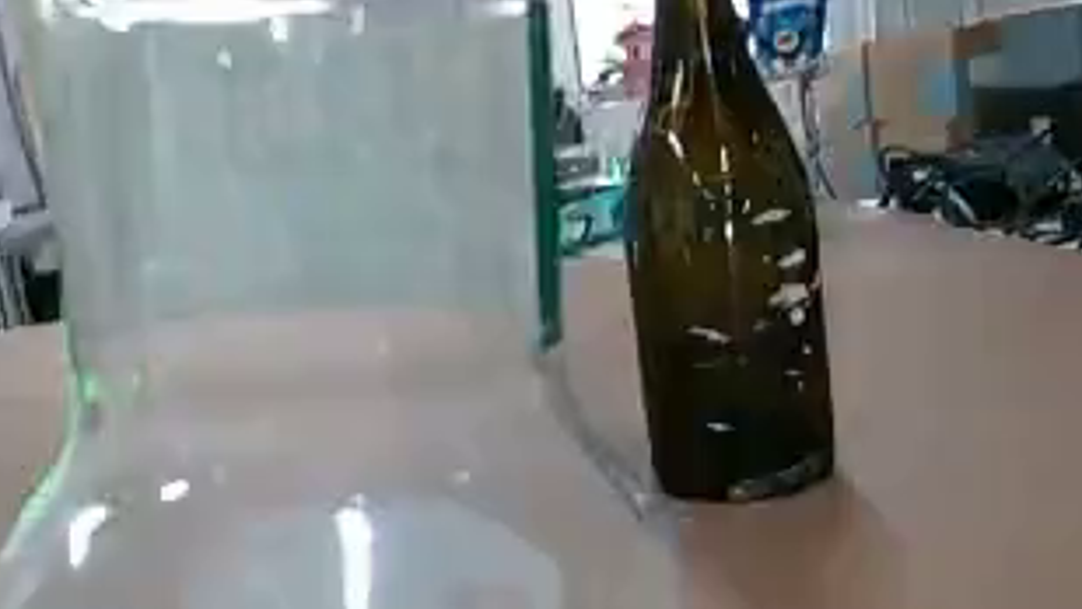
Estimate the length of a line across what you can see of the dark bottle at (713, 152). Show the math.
Physical span: about 6.8 cm
Opposite edges: (634, 159), (791, 146)
Span in the image = sqrt((791 - 634)^2 + (159 - 146)^2) = 158 px
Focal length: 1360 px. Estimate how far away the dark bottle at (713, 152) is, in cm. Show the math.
Depth = focal length * physical span / span in the image = 1360 * 6.8 / 158 = 58.5 cm
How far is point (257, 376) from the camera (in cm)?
10.1
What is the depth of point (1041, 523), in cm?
52.3
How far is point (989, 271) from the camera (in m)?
1.055
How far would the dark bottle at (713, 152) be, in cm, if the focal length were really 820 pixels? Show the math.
Depth = focal length * physical span / span in the image = 820 * 6.8 / 158 = 35.3 cm
